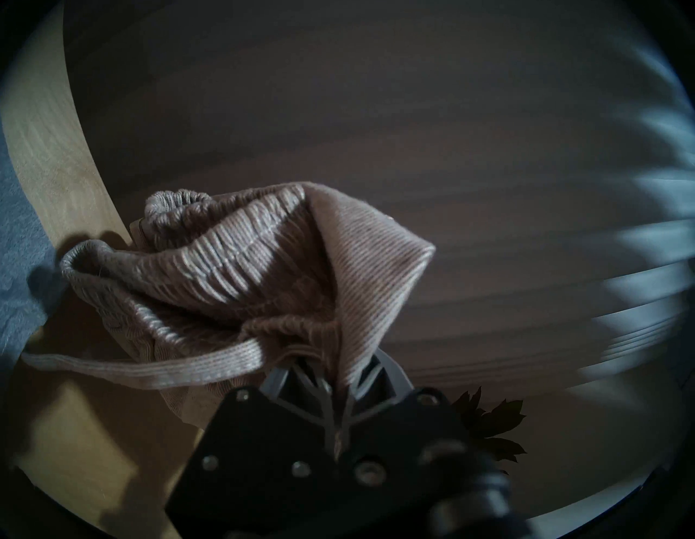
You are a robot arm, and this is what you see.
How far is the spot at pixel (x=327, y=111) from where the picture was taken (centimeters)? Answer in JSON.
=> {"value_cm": 62.6}
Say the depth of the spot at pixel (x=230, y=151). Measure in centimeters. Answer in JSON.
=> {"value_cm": 68.7}
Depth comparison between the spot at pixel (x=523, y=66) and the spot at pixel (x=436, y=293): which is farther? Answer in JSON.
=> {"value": "spot at pixel (x=436, y=293)"}
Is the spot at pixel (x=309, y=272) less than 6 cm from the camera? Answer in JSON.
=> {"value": false}
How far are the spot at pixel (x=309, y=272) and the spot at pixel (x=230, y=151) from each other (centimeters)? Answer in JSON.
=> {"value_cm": 70.8}
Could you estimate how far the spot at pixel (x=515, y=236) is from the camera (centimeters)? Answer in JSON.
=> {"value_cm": 77.5}
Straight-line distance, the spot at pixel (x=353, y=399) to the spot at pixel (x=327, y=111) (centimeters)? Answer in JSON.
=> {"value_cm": 69.2}
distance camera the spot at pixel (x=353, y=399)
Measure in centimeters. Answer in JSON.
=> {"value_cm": 8.5}
